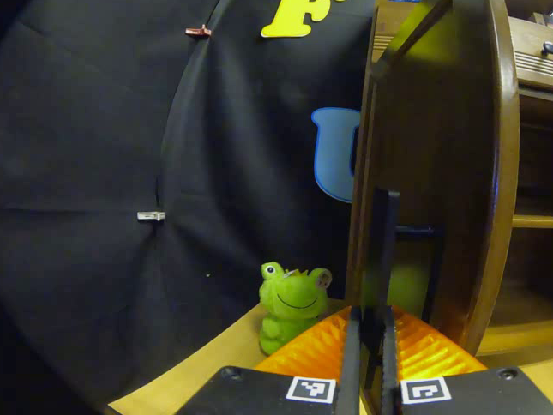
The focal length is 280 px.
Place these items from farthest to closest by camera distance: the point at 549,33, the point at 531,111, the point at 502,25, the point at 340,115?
the point at 340,115, the point at 531,111, the point at 549,33, the point at 502,25

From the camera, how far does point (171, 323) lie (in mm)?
812

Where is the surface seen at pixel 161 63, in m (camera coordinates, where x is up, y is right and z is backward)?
(0.474, -0.410, -0.709)

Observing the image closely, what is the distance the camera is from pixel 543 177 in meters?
0.48

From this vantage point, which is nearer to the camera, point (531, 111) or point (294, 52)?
point (531, 111)

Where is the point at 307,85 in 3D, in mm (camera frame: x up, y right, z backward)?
(431, 76, -783)

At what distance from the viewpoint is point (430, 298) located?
12.7cm

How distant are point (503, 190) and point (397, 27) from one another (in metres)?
0.38

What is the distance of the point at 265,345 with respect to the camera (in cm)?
50.0

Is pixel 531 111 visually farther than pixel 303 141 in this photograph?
No

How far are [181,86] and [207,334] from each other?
38.76 inches

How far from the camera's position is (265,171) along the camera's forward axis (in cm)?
84.8

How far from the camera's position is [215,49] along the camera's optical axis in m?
0.83

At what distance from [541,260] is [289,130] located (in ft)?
2.98

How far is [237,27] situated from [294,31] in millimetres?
234

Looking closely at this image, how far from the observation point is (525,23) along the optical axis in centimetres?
20.1

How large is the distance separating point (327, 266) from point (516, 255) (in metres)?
0.59

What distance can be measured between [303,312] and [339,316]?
416 millimetres

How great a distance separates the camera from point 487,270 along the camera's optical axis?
9.0 cm

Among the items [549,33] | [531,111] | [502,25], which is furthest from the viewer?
[531,111]

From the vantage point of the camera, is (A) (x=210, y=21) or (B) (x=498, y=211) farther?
(A) (x=210, y=21)

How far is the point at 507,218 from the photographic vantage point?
8.5cm

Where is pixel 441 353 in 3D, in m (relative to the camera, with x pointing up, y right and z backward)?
(-0.065, 0.053, -0.075)
